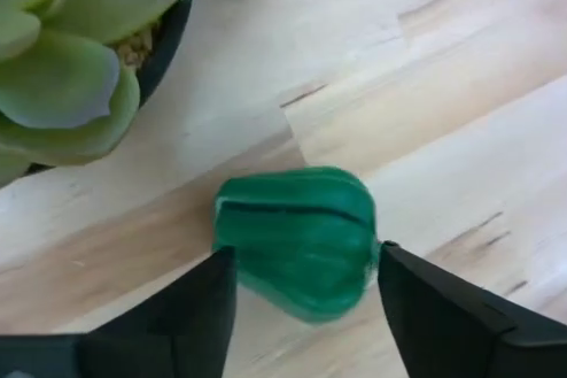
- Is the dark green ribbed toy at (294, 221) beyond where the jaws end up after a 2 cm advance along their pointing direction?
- No.
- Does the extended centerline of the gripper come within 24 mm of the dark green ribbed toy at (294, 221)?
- Yes.
